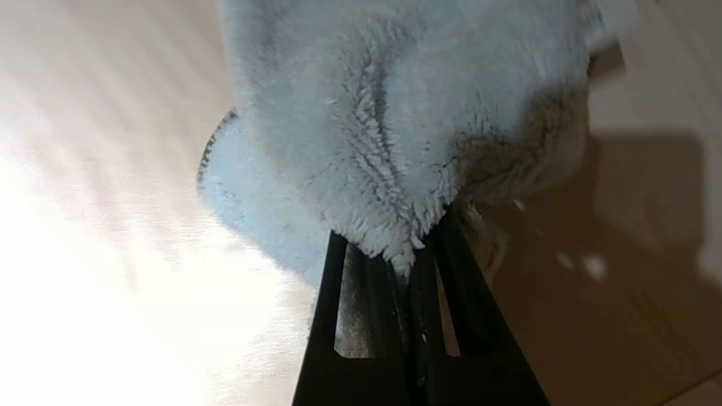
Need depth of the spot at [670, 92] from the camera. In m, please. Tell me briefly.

From the lens, the spot at [670, 92] is about 0.227 m away.

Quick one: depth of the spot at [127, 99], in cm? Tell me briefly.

Seen from the camera, the spot at [127, 99] lies at a depth of 24.6 cm.

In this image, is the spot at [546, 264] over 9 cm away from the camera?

yep

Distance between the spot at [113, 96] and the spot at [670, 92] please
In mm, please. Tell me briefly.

The spot at [113, 96] and the spot at [670, 92] sit about 252 mm from each other.

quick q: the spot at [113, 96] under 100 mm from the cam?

nope

